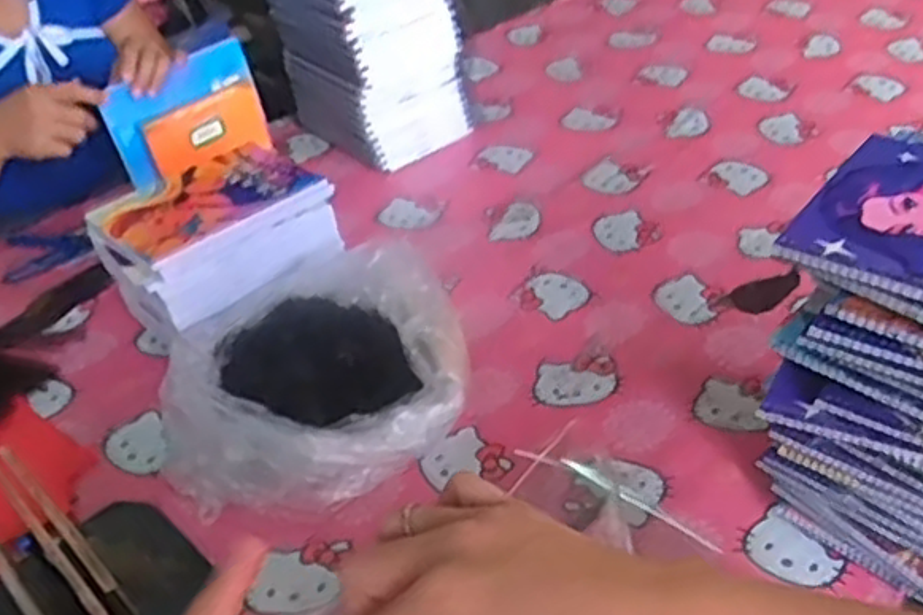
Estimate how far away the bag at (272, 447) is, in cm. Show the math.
Edges: (162, 380), (466, 380)
Actual size ≈ 28.5 cm
Size in pixels = 466 − 162 = 304 px
Focal length ≈ 910 px
Depth = focal length × actual size ÷ size in pixels = 910 × 28.5 ÷ 304 = 85.3 cm
